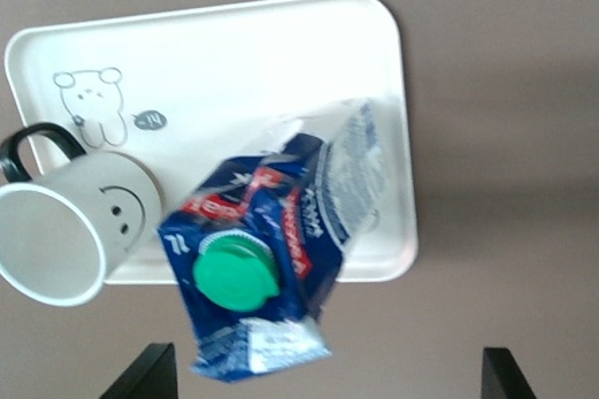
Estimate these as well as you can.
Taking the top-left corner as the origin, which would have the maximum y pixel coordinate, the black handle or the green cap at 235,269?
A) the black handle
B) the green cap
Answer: B)
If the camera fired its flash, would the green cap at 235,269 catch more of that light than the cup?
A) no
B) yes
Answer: B)
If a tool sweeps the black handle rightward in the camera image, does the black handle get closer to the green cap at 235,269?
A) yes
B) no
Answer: A)
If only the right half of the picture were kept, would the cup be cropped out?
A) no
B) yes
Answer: B)
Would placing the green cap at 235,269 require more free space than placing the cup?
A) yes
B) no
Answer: B)
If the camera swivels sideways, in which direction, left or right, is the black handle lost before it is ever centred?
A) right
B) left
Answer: A)
